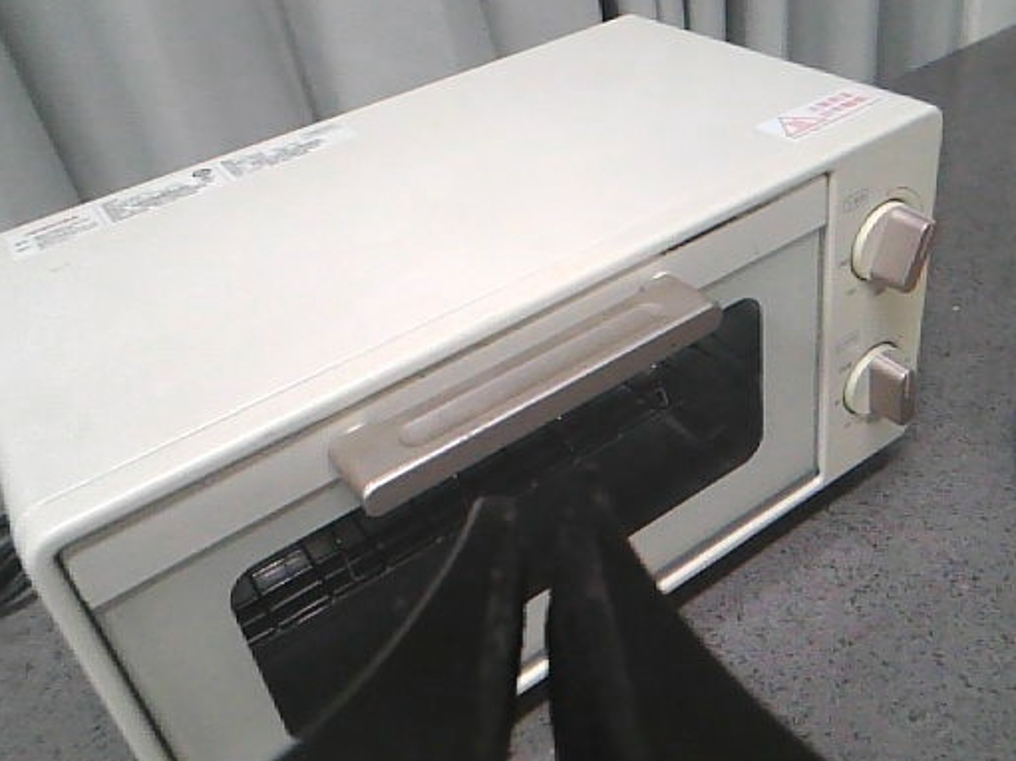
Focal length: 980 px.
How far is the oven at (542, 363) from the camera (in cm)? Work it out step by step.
Actual size ≈ 33.4 cm
Edge pixels: (20, 548), (931, 227)
Apparent size = √((931 - 20)² + (548 - 227)²) = 966 px
Depth = focal length · actual size / apparent size = 980 · 33.4 / 966 = 33.9 cm
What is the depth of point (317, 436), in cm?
28.8
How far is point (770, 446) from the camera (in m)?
0.431
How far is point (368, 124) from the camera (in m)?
0.450
